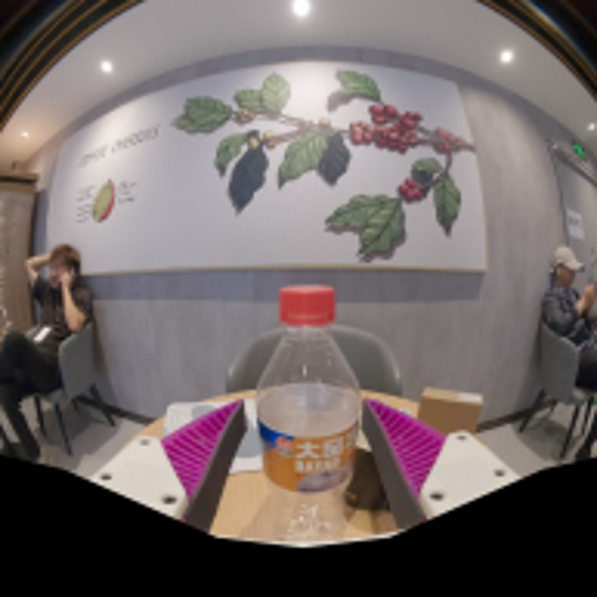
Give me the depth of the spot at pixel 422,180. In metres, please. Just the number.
1.156
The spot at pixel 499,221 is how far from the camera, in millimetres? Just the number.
1177
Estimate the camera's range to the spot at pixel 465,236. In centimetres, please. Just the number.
117.1
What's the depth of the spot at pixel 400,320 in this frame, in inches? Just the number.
50.3
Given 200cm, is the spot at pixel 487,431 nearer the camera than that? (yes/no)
Yes.
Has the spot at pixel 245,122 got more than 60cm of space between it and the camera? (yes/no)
Yes.
